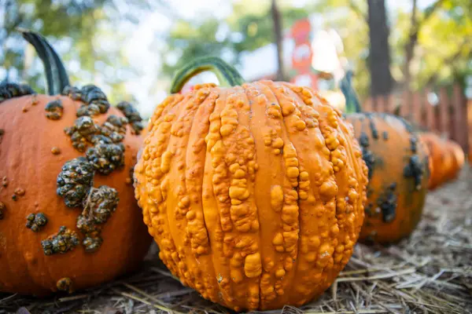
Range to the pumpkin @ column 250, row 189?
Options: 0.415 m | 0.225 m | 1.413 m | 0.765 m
0.415 m

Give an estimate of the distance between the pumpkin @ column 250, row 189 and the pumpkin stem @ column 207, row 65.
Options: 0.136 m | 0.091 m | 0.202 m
0.202 m

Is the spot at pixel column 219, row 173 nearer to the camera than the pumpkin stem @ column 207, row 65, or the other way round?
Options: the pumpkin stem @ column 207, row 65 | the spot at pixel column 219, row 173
the spot at pixel column 219, row 173

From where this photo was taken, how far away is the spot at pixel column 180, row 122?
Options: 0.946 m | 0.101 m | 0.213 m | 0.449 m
0.449 m

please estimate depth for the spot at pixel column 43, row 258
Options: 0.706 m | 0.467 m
0.467 m

